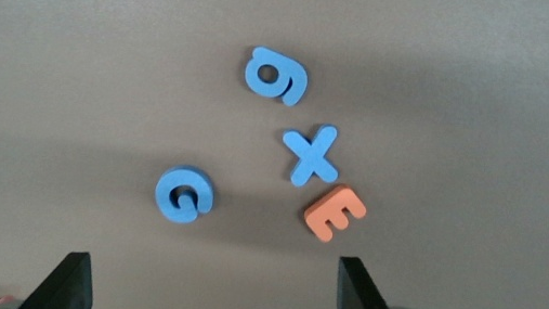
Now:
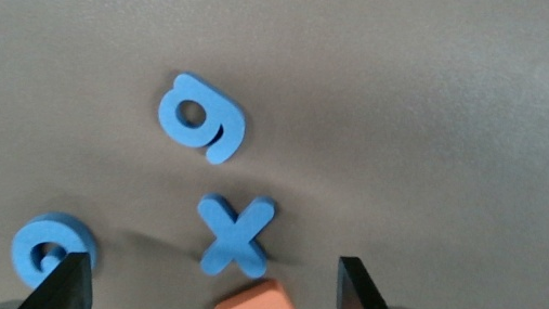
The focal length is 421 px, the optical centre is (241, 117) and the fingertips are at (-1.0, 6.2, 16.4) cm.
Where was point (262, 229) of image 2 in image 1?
[330, 146]
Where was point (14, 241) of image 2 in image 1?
[157, 189]
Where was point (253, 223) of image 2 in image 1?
[323, 143]
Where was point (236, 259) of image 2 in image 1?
[315, 171]
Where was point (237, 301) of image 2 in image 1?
[321, 203]
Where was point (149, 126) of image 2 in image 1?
[240, 87]
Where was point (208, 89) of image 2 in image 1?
[277, 54]
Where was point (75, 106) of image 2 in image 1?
[183, 84]
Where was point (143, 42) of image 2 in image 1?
[225, 31]
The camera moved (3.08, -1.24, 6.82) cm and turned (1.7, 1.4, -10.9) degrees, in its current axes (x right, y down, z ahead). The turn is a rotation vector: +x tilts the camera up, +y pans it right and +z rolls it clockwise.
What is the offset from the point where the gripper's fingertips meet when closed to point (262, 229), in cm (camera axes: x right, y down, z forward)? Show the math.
Match in image 1: (330, 146)
Lens distortion: small
With the camera's turn undone = (330, 146) rotated by (-1.7, -1.4, 10.9) degrees = (311, 174)
Parallax in y = 174 - 229 = -55 px
Pixels from centre = 174 - 117 = 57 px
Depth = (focal length × move down - pixels from centre × move ahead) / parallax = (421 × (-1.24) - 57 × 6.82) / (-55) = (-522.04 - 388.74) / (-55) = -910.78 / (-55) = 16.6 cm
Right of the camera = (x - centre x) × depth / focal length = (262 - 241) × 16.6 / 421 = 0.8 cm
Down from the camera = (y - centre y) × depth / focal length = (229 - 117) × 16.6 / 421 = 4.4 cm
Offset = (right, down, depth) - fingertips = (0.8, 4.4, 16.6) - (-1.0, 6.2, 16.4) = (1.8, -1.8, 0.2) cm
Between the fingers? maybe
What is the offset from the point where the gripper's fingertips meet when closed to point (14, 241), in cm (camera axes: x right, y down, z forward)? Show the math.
Match in image 1: (157, 189)
Lens distortion: small
With the camera's turn undone = (157, 189) rotated by (-1.7, -1.4, 10.9) degrees = (132, 184)
Parallax in x = 132 - 14 = 118 px
Pixels from centre = 132 - 241 = -109 px
Depth = (focal length × move right - pixels from centre × move ahead) / parallax = (421 × 3.08 - (-109) × 6.82) / 118 = (1296.68 - (-743.38)) / 118 = 2040.06 / 118 = 17.3 cm
Right of the camera = (x - centre x) × depth / focal length = (14 - 241) × 17.3 / 421 = -9.3 cm
Down from the camera = (y - centre y) × depth / focal length = (241 - 117) × 17.3 / 421 = 5.1 cm
Offset = (right, down, depth) - fingertips = (-9.3, 5.1, 17.3) - (-1.0, 6.2, 16.4) = (-8.3, -1.1, 0.9) cm
Between the fingers? no
